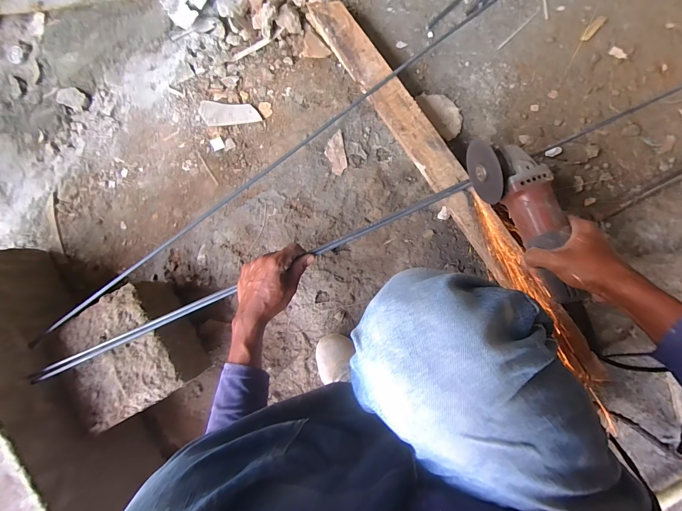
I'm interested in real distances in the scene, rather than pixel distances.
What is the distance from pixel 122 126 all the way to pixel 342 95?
458 millimetres

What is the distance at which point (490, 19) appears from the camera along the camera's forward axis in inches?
23.91

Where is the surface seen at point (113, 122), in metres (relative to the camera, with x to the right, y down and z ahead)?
(-0.471, -0.277, 0.633)

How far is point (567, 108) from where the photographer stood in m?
0.60

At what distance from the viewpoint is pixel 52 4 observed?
635 millimetres

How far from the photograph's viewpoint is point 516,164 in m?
0.45

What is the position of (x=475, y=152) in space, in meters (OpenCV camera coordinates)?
(0.211, -0.162, 0.480)

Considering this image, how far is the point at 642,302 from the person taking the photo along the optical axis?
1.138 ft

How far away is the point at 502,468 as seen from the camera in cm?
19.7

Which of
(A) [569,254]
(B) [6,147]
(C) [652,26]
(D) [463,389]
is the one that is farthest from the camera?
(B) [6,147]

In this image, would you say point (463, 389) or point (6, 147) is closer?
point (463, 389)

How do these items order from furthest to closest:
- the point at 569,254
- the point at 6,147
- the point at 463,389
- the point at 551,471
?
the point at 6,147 > the point at 569,254 > the point at 551,471 > the point at 463,389

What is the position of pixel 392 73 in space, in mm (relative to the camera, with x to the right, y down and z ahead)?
(93, -330, 553)

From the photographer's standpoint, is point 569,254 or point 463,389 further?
point 569,254

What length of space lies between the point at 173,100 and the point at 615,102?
873 mm

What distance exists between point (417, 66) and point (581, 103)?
328 millimetres

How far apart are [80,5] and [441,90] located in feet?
2.50

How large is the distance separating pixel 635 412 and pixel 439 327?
606mm

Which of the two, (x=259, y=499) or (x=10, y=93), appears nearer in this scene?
(x=259, y=499)

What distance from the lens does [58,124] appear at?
2.082 ft

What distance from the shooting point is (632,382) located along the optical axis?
20.46 inches

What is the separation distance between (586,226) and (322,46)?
22.40 inches

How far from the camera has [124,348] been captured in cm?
51.9
